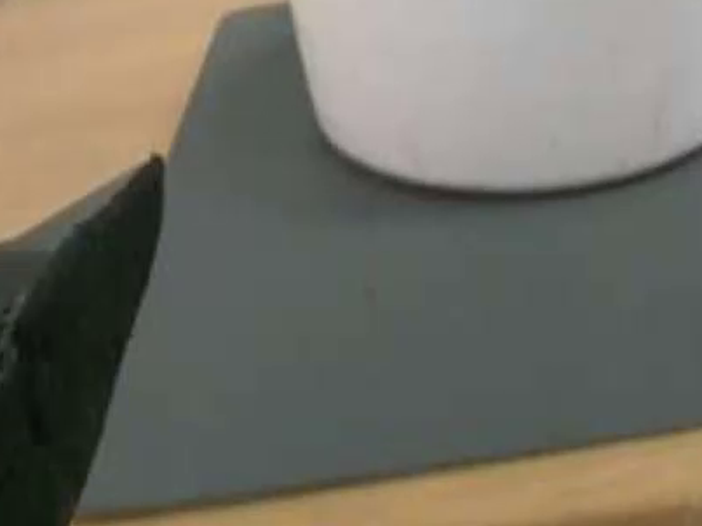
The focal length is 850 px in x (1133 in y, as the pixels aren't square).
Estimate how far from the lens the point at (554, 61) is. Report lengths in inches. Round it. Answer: approximately 12 in
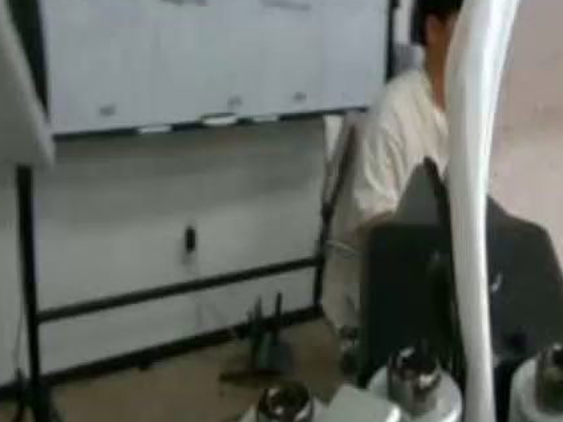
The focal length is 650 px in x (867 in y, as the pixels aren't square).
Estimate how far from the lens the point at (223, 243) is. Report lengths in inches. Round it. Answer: approximately 123 in
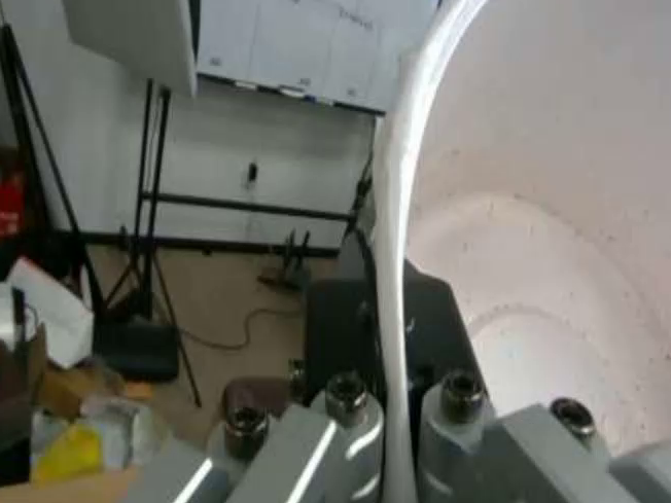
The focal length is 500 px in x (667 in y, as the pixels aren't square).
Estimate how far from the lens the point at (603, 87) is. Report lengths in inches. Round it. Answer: approximately 8 in
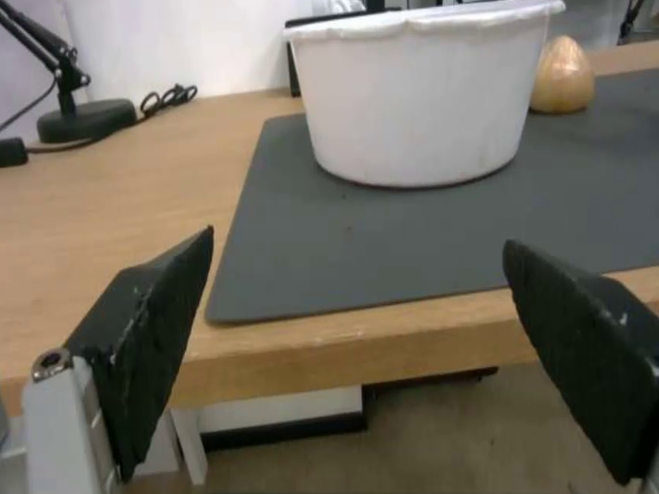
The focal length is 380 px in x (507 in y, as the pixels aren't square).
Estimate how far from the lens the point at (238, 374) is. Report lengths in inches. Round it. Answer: approximately 8 in
